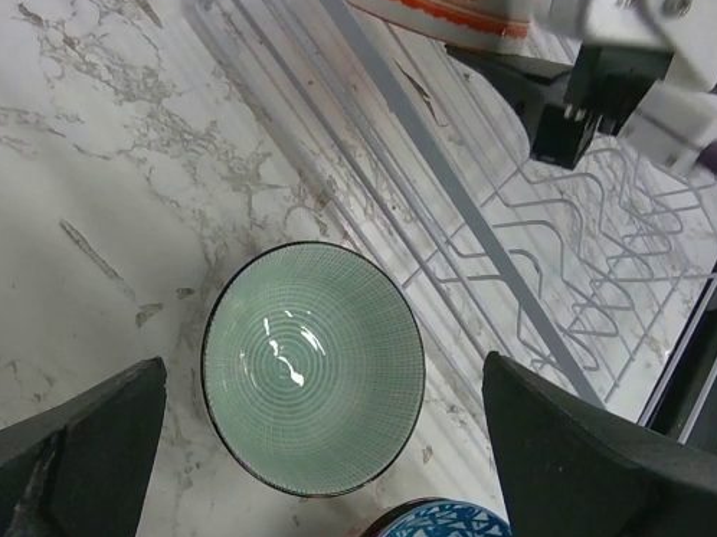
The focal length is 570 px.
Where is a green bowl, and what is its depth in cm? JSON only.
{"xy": [314, 357], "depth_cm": 30.0}
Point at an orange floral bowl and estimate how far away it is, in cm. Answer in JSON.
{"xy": [468, 0], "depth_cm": 25.6}
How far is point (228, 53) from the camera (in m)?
0.318
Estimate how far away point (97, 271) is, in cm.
26.3
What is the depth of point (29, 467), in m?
0.083
